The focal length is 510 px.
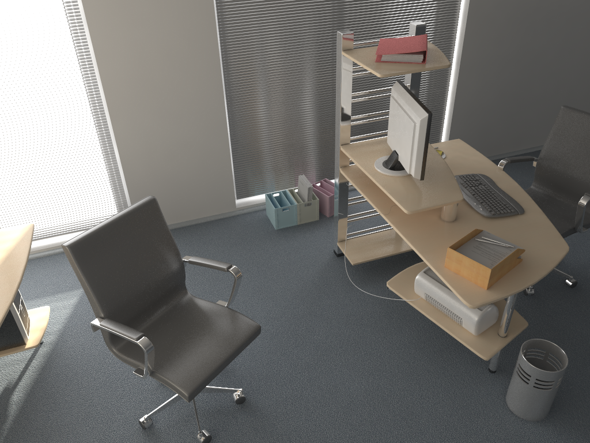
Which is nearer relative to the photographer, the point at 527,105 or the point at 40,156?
the point at 40,156

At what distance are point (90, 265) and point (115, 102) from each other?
1.62 metres

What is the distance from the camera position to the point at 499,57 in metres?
4.34

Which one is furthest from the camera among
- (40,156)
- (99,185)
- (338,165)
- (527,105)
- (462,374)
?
(527,105)

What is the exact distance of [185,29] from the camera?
11.0 ft

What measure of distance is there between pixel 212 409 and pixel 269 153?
213 centimetres

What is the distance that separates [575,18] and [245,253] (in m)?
3.48

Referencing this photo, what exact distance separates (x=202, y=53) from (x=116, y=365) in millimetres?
2078

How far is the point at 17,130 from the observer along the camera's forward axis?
3.38 meters

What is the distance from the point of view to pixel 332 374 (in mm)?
2836

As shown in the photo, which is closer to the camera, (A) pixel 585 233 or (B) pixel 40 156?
(B) pixel 40 156

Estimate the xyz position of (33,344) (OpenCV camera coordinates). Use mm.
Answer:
(-1485, 698, 2898)

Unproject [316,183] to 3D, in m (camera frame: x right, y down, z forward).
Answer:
(0.17, -0.31, 4.24)

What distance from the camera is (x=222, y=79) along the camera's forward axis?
148 inches

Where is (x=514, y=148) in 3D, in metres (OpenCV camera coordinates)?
(2.13, -0.71, 4.96)

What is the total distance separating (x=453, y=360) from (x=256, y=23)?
100 inches

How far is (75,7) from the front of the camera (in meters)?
3.14

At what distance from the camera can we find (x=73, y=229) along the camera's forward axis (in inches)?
153

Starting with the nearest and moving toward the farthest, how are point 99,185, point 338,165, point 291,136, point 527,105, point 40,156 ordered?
point 338,165
point 40,156
point 99,185
point 291,136
point 527,105

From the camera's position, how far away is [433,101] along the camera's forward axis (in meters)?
4.42

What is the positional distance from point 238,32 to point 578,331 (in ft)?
9.54

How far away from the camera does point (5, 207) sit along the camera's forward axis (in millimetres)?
3632

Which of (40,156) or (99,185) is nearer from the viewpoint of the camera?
(40,156)
